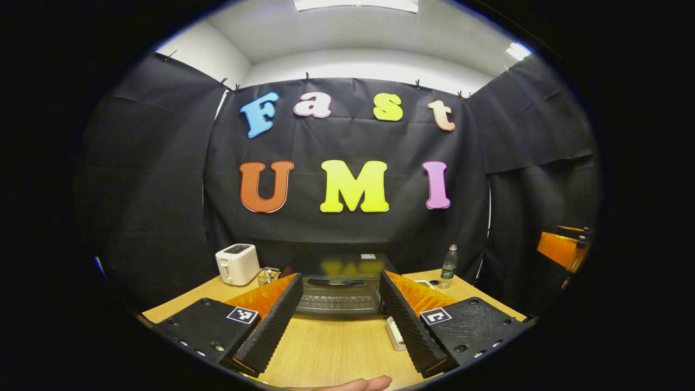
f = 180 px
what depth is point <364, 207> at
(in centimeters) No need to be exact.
~84 cm

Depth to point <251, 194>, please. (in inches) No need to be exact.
~32 in

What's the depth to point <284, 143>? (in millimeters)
~859 mm

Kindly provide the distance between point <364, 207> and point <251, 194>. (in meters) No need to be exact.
~0.59 m

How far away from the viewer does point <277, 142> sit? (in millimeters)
~857 mm

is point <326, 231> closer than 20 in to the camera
No

